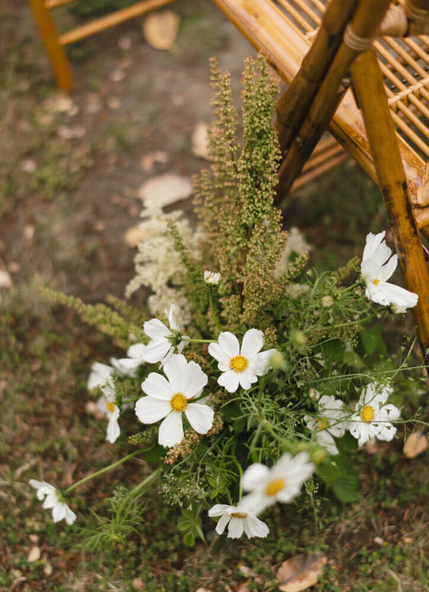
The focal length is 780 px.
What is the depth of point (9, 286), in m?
0.953
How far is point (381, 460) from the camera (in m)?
0.816
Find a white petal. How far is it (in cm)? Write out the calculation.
Position in the image: (176, 371)
Edge pixels: (175, 353), (177, 392)
Apparent span = sqrt((177 - 175)^2 + (392 - 353)^2) = 39 px
True span: about 3.2 cm
Distance = focal length * true span / apparent span = 780 * 3.2 / 39 = 64.0 cm
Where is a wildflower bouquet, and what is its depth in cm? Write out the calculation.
Position in the image: (240, 348)
Edge pixels: (218, 533), (261, 57)
Apparent span = sqrt((261 - 218)^2 + (533 - 57)^2) = 478 px
True span: about 41.6 cm
Distance = focal length * true span / apparent span = 780 * 41.6 / 478 = 67.9 cm
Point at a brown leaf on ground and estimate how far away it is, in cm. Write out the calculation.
Position in the image: (161, 29)
Edge pixels: (154, 47), (169, 10)
Apparent span = sqrt((169 - 154)^2 + (47 - 10)^2) = 40 px
True span: about 5.8 cm
Distance = focal length * true span / apparent span = 780 * 5.8 / 40 = 113.1 cm
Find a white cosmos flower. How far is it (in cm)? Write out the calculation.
Position in the image: (175, 399)
Edge pixels: (169, 446), (181, 354)
Apparent span = sqrt((181 - 169)^2 + (446 - 354)^2) = 93 px
True span: about 7.6 cm
Distance = focal length * true span / apparent span = 780 * 7.6 / 93 = 63.7 cm
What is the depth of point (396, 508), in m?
0.795
